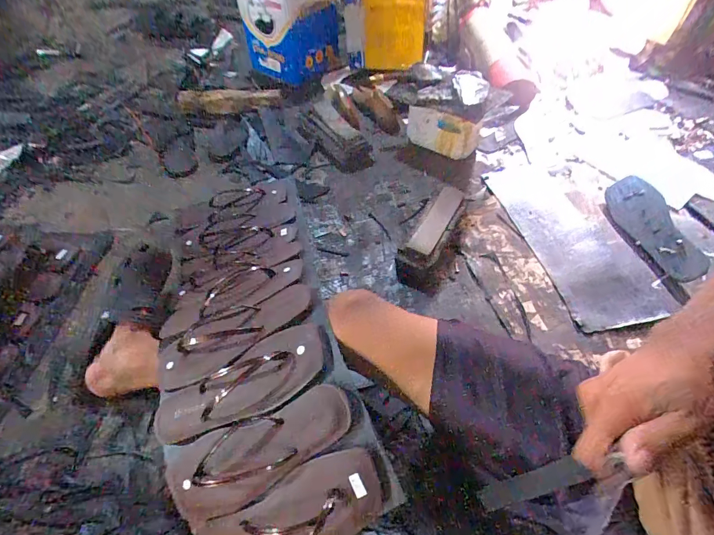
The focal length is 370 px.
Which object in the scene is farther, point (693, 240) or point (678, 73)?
point (678, 73)

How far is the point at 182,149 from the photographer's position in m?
1.046

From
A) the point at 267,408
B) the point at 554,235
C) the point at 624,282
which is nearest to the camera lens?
the point at 267,408

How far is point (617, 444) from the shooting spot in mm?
282

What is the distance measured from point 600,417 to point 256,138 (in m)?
1.031

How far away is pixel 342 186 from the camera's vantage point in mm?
933

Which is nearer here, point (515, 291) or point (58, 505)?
point (58, 505)

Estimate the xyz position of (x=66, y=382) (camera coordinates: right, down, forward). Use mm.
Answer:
(-520, 207, 675)

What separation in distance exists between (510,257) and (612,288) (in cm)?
19.6

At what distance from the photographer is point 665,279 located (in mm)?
721

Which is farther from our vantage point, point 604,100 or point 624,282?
point 604,100

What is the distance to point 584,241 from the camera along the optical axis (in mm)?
798

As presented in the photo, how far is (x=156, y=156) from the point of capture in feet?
3.435

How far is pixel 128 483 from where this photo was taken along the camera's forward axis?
57.0cm

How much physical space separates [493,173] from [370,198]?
0.315 metres

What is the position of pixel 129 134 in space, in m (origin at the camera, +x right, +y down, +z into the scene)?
(-0.630, -0.370, 1.044)

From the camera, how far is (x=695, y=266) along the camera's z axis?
716 millimetres

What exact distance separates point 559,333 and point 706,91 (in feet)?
3.013

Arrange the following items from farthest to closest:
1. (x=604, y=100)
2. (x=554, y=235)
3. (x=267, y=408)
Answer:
(x=604, y=100) > (x=554, y=235) > (x=267, y=408)

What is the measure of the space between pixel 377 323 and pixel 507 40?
105.1 cm

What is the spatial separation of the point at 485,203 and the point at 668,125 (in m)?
0.583

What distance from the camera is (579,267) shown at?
2.479 feet

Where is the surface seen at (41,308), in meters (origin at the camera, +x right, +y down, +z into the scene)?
(-0.605, 0.079, 0.724)
